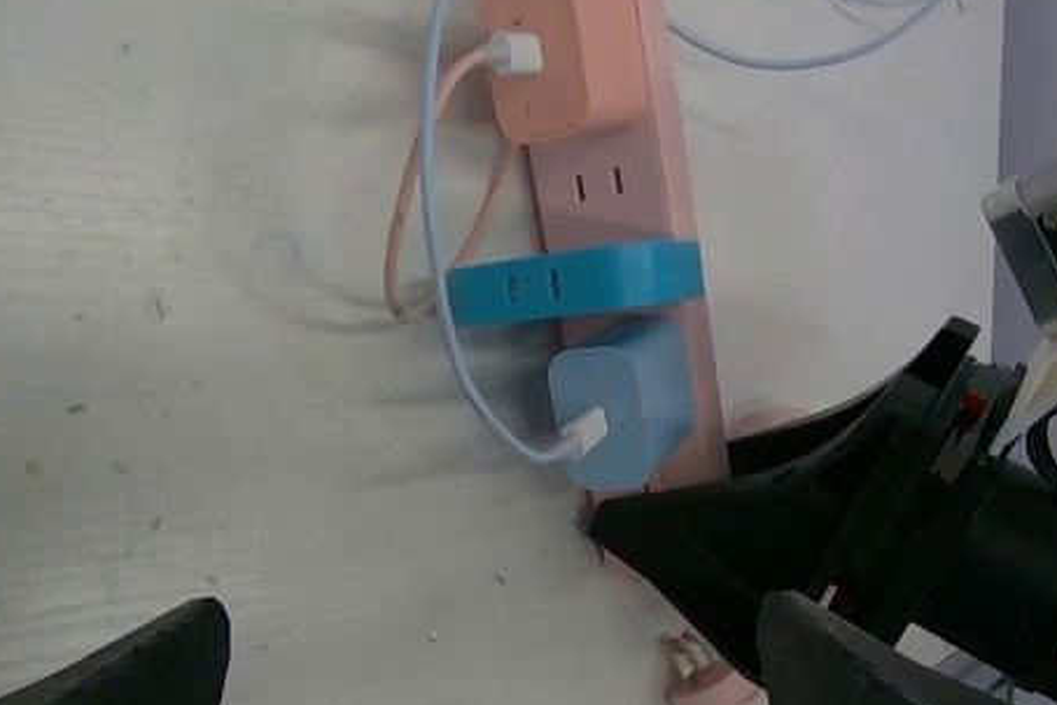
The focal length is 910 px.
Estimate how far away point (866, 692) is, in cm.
10.3
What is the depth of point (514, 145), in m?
0.28
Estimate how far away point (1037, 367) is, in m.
0.23
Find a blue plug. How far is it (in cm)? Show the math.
Location: (577, 281)
Endpoints: (446, 297), (701, 268)
Span in the image = sqrt((701 - 446)**2 + (297 - 268)**2) = 257 px
Physical span ~ 7.6 cm
Distance from the camera = focal length * physical span / span in the image = 910 * 7.6 / 257 = 26.9 cm
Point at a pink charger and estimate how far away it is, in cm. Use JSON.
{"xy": [565, 47], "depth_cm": 24.3}
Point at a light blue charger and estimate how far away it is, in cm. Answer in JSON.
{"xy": [612, 414], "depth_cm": 26.7}
